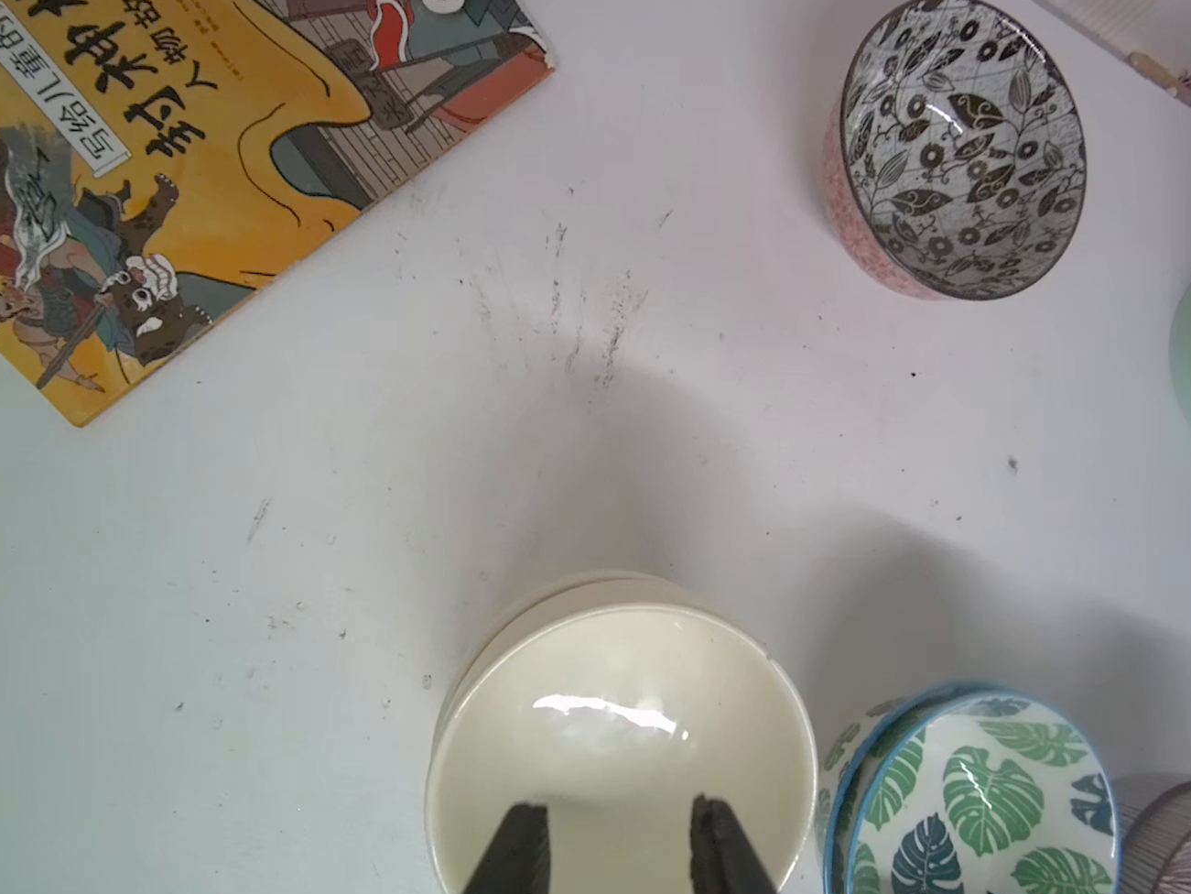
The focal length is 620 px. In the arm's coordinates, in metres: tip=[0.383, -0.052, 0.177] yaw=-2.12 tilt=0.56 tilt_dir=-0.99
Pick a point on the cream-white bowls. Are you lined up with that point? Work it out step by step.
Cream-white bowls: at (621, 748)
Spot straight below the gripper: (517, 623)
Gap right in the image: about 0.033 m
Gap up in the image: about -0.036 m
Image right, in the arm's axes = (cos(yaw), sin(yaw)) = (cos(-2.12), sin(-2.12)) = (-0.522, -0.853)
Image up, in the arm's axes = (-sin(yaw), cos(yaw)) = (0.853, -0.522)
Move = gap right * image right + gap up * image up = 0.033 * (-0.522, -0.853) + (-0.036) * (0.853, -0.522) = (-0.048, -0.009) m
Target = tip + move = (0.383, -0.052) + (-0.048, -0.009) = (0.335, -0.061) m
Length of the move = sqrt((-0.048)^2 + (-0.009)^2) = 0.049 m
Lined up (within 0.02 m)? 0.049 >= 0.02, so no
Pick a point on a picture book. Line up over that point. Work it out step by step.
Picture book: at (135, 158)
Spot straight below the gripper: (517, 623)
Gap right in the image: about -0.137 m
Gap up in the image: about 0.163 m
Image right, in the arm's axes = (cos(yaw), sin(yaw)) = (cos(-2.12), sin(-2.12)) = (-0.522, -0.853)
Image up, in the arm's axes = (-sin(yaw), cos(yaw)) = (0.853, -0.522)
Move = gap right * image right + gap up * image up = -0.137 * (-0.522, -0.853) + 0.163 * (0.853, -0.522) = (0.211, 0.032) m
Target = tip + move = (0.383, -0.052) + (0.211, 0.032) = (0.594, -0.020) m
Length of the move = sqrt(0.211^2 + 0.032^2) = 0.213 m
Lined up before moving (within 0.02 m)? 0.213 >= 0.02, so no
